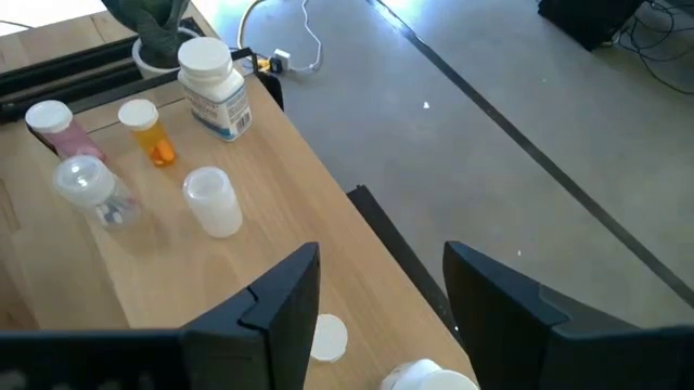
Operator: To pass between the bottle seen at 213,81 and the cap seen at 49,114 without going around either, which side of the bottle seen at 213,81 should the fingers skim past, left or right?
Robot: left
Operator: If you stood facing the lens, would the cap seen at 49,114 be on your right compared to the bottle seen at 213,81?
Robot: yes
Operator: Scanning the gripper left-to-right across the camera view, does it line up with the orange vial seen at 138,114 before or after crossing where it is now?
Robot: before
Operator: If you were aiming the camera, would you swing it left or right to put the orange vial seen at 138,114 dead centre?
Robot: left
